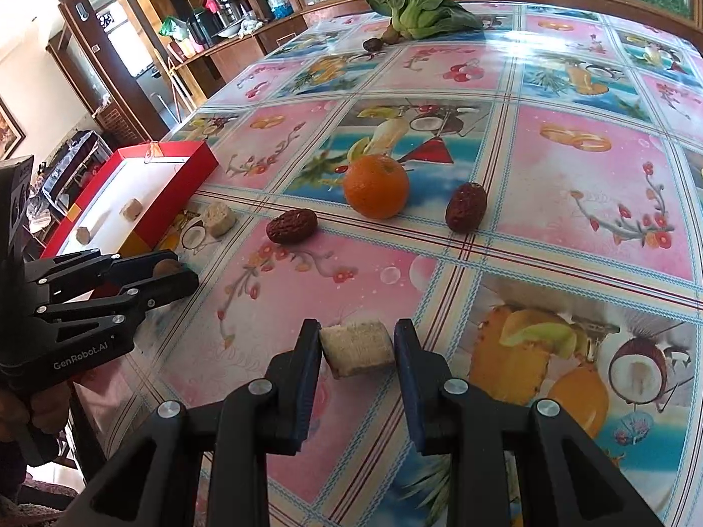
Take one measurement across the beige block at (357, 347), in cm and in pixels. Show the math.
Actual size ≈ 2.0 cm
Edge pixels: (352, 321), (362, 372)
Apparent size = √((362 − 352)² + (372 − 321)²) = 52 px
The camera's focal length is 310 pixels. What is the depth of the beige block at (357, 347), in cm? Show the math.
Distance from the camera = focal length × actual size / apparent size = 310 × 2.0 / 52 = 11.9 cm
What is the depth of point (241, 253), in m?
0.191
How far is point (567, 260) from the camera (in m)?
0.123
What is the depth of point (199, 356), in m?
0.152
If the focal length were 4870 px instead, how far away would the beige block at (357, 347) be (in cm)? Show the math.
Distance from the camera = focal length × actual size / apparent size = 4870 × 2.0 / 52 = 187.3 cm
